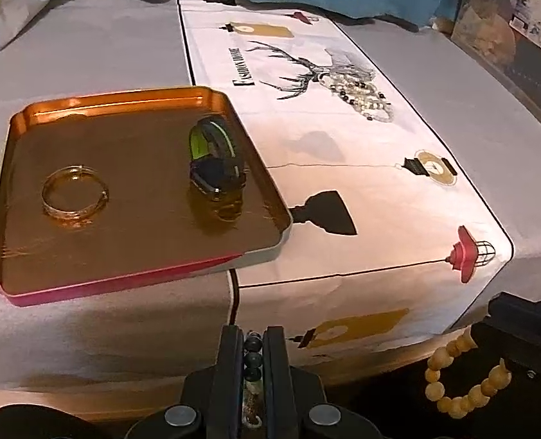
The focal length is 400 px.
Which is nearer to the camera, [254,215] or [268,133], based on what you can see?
[254,215]

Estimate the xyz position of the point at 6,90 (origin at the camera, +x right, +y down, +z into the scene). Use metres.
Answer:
(-0.351, -0.177, 0.424)

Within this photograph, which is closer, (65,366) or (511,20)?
(65,366)

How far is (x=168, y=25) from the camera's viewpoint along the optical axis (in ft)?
2.01

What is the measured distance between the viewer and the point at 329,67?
591 millimetres

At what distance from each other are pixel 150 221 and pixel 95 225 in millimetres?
48

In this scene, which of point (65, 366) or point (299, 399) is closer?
point (299, 399)

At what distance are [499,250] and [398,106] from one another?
26.5 centimetres

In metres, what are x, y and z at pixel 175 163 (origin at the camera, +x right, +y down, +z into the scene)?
(-0.092, -0.055, 0.376)

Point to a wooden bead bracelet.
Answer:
(462, 377)

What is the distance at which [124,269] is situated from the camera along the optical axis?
0.29 meters

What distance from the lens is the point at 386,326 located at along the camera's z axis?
415 millimetres

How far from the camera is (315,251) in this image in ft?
1.10

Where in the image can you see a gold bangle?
[76,196]

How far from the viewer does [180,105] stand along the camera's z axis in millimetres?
446

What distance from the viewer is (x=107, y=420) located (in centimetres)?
57.4

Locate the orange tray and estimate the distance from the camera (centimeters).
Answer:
(128, 101), 42.7 centimeters

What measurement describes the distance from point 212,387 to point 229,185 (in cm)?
27.3

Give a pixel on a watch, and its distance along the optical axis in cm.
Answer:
(214, 154), 32.2 cm

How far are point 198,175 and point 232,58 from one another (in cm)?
29.0

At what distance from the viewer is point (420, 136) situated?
0.50m
